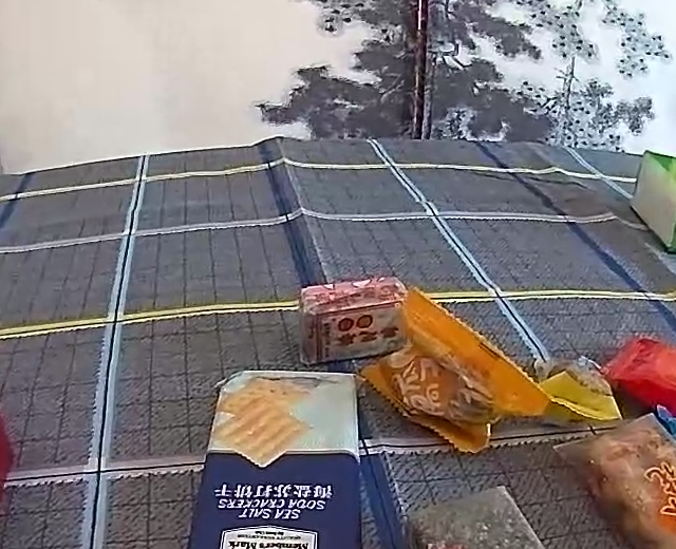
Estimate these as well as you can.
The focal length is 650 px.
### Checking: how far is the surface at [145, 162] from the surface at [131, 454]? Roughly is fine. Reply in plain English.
The 3D distance between the surface at [145, 162] and the surface at [131, 454] comes to 37 centimeters.

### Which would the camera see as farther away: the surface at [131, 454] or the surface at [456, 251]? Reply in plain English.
Of the surface at [131, 454] and the surface at [456, 251], the one with the larger depth is the surface at [456, 251].

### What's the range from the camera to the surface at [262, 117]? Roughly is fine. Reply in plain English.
Along the camera's viewing axis, the surface at [262, 117] is 73 centimeters out.

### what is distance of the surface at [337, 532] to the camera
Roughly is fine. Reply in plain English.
The surface at [337, 532] is at a depth of 19 centimeters.

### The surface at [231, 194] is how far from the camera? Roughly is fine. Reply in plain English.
The range from the camera to the surface at [231, 194] is 48 centimeters.

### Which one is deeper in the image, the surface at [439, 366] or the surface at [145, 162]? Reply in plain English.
Ranking the surface at [145, 162] and the surface at [439, 366] by depth, the farther comes out as the surface at [145, 162].

